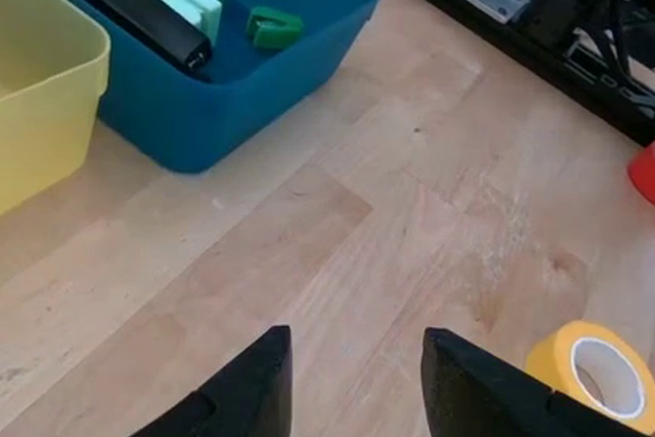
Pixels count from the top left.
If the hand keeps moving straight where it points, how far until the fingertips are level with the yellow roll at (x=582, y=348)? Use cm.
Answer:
13.5 centimetres
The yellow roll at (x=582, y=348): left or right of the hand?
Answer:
Right
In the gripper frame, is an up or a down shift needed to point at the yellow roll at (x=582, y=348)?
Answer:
Down
